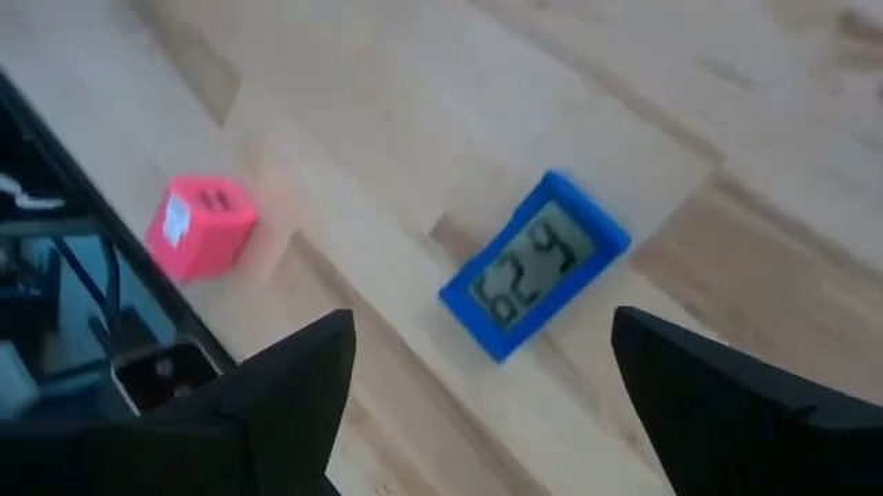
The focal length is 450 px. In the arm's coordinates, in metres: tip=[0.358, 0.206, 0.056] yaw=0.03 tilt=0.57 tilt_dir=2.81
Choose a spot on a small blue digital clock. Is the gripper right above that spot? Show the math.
Small blue digital clock: at (562, 240)
Going straight down, the gripper lands at: (556, 280)
Error right in the image ≈ 0.001 m
Error up in the image ≈ 0.014 m
Image right, in the arm's axes = (cos(yaw), sin(yaw)) = (cos(0.03), sin(0.03)) = (1.000, 0.030)
Image up, in the arm's axes = (-sin(yaw), cos(yaw)) = (-0.030, 1.000)
Move = error right × image right + error up × image up = 0.001 × (1.000, 0.030) + 0.014 × (-0.030, 1.000) = (0.001, 0.014) m
Target = tip + move = (0.358, 0.206) + (0.001, 0.014) = (0.359, 0.220) m
Distance to move = √(0.001² + 0.014²) = 0.014 m
Lined up (within 0.02 m)? 0.014 < 0.02, so yes
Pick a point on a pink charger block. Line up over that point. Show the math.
Pink charger block: at (207, 214)
Going straight down, the gripper lands at: (556, 280)
Error right in the image ≈ -0.156 m
Error up in the image ≈ 0.018 m
Image right, in the arm's axes = (cos(yaw), sin(yaw)) = (cos(0.03), sin(0.03)) = (1.000, 0.030)
Image up, in the arm's axes = (-sin(yaw), cos(yaw)) = (-0.030, 1.000)
Move = error right × image right + error up × image up = -0.156 × (1.000, 0.030) + 0.018 × (-0.030, 1.000) = (-0.157, 0.013) m
Target = tip + move = (0.358, 0.206) + (-0.157, 0.013) = (0.201, 0.219) m
Distance to move = √((-0.157)² + 0.013²) = 0.158 m
Already lined up (within 0.02 m)? 0.158 ≥ 0.02, so no
